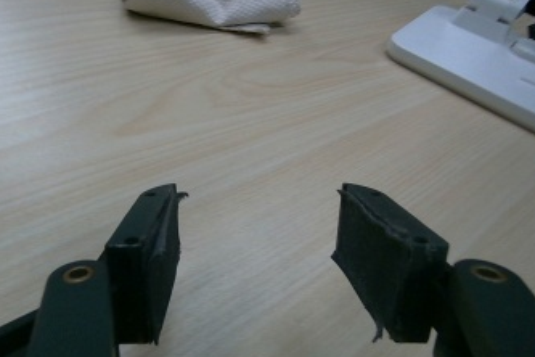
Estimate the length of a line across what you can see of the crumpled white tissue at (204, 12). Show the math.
Real size ~ 12.2 cm
Opposite edges: (134, 12), (299, 12)
Apparent size = 299 - 134 = 165 px
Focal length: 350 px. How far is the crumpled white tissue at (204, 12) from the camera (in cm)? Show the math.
Distance = focal length * real size / apparent size = 350 * 12.2 / 165 = 25.9 cm
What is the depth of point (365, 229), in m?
0.084
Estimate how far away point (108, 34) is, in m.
0.224
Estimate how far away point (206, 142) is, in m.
0.173
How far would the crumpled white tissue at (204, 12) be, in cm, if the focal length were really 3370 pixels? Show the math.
Distance = focal length * real size / apparent size = 3370 * 12.2 / 165 = 249.2 cm
